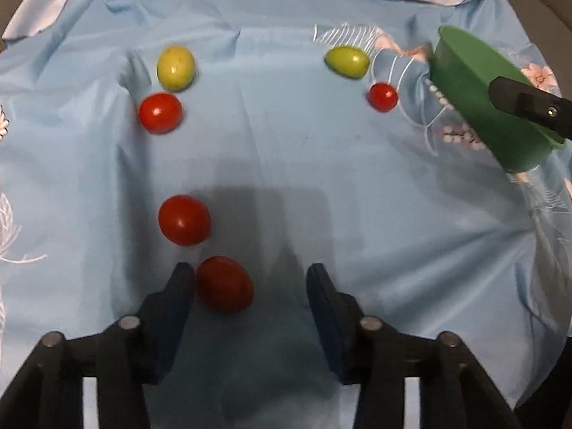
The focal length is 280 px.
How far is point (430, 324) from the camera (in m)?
0.118
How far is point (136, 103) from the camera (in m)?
0.185
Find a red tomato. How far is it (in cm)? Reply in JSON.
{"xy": [225, 285], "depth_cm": 12.2}
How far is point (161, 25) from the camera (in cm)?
24.8
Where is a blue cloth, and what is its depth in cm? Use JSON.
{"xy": [277, 158], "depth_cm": 19.0}
